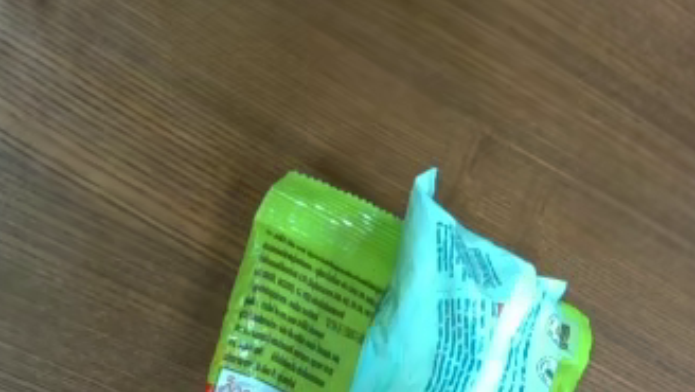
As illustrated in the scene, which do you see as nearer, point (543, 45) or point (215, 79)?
point (215, 79)

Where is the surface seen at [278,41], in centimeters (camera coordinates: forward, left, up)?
(26.8, 2.7, 5.9)

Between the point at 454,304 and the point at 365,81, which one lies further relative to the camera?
the point at 365,81

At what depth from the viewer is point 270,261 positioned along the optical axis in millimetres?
229

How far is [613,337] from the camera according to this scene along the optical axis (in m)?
0.286

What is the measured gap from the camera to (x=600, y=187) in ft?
0.989

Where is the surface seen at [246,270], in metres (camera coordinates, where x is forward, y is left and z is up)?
(0.230, 0.034, -0.025)

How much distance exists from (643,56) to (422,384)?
20.7cm

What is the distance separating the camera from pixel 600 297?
0.946ft

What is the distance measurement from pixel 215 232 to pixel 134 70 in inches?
2.55

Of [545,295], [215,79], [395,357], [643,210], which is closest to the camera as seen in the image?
[395,357]

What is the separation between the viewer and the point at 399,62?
283 millimetres

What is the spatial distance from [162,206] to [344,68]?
91mm

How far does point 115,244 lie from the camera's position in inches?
8.99

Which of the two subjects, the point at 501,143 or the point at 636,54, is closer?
the point at 501,143

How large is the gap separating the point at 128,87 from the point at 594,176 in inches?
7.68

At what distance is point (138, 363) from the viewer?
8.74 inches

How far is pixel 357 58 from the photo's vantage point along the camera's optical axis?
0.908 ft

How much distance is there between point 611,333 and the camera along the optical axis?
286mm

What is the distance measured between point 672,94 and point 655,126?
20 millimetres

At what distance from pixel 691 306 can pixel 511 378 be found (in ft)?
0.442

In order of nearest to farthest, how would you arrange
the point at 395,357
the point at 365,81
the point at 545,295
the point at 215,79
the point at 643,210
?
the point at 395,357 < the point at 545,295 < the point at 215,79 < the point at 365,81 < the point at 643,210

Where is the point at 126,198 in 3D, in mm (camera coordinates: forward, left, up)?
(233, 76, -1)
